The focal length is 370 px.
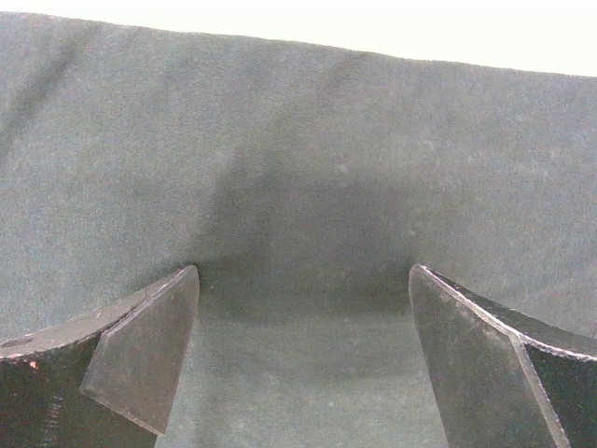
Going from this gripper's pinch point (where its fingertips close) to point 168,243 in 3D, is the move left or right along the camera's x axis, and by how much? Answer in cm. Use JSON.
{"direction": "left", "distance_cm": 5.5}

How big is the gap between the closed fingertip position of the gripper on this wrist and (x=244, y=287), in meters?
0.026

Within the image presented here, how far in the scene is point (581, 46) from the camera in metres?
0.134

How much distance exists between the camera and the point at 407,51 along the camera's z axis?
0.434ft

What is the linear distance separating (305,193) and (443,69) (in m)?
0.069

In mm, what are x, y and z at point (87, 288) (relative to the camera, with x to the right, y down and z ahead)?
(-92, 25, 153)

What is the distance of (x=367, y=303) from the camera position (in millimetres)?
161

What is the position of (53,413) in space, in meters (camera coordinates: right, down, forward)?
(-0.046, 0.033, 0.065)

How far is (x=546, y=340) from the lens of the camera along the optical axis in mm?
73

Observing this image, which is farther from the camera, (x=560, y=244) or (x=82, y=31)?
(x=560, y=244)

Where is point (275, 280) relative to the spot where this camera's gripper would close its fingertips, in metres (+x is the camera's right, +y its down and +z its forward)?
(-0.011, 0.003, 0.006)

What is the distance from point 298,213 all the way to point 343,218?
0.061ft

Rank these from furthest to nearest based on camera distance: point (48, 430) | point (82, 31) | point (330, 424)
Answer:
point (330, 424) → point (82, 31) → point (48, 430)

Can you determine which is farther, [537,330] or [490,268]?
[490,268]

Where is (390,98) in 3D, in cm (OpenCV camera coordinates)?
(3.2, -4.9, 13.7)

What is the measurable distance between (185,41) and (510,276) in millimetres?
162

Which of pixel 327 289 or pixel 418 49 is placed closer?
pixel 418 49

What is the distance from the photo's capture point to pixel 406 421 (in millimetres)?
180

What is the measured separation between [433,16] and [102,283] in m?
0.165

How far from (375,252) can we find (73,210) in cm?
12.2

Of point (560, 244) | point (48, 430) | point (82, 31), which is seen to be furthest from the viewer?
point (560, 244)

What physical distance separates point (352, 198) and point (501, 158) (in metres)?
0.062

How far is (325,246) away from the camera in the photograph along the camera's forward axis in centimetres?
15.2

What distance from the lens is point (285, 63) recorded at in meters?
0.132

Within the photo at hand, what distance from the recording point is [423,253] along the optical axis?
155 mm

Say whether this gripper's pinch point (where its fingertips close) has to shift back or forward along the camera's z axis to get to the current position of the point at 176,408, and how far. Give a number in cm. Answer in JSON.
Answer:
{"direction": "forward", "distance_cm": 2.2}

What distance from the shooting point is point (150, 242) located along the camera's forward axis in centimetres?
14.8
